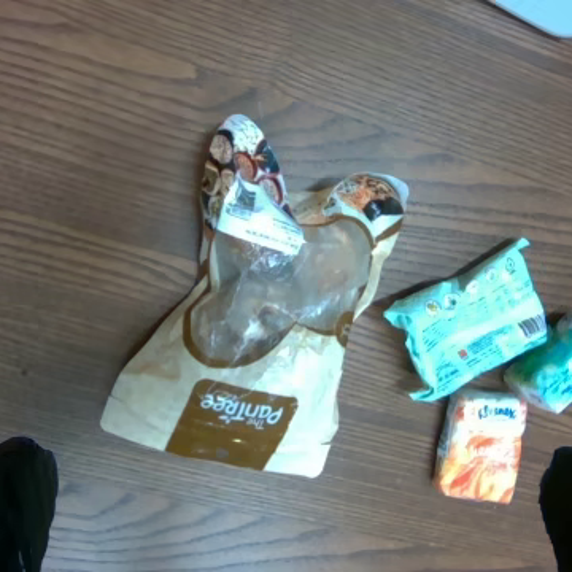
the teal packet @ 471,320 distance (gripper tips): 284 mm.
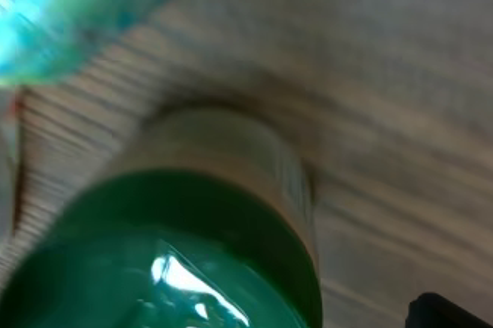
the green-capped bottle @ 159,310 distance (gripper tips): 13 mm.
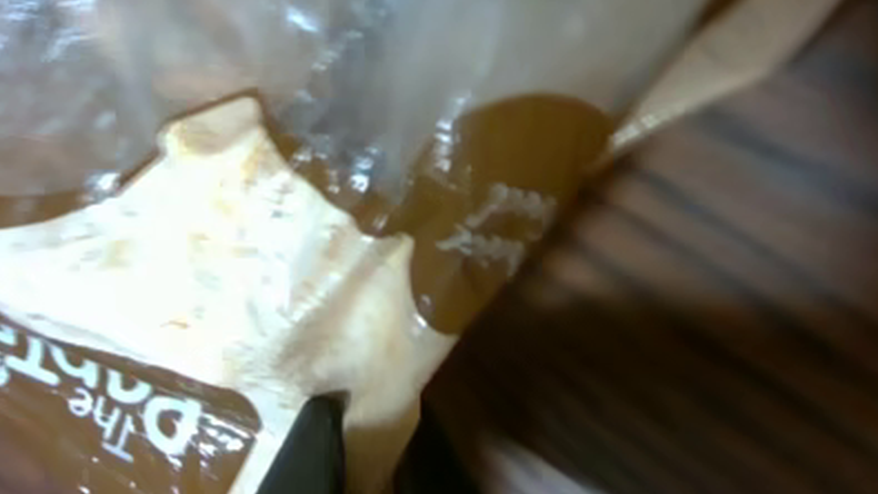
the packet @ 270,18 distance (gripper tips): 59 mm.
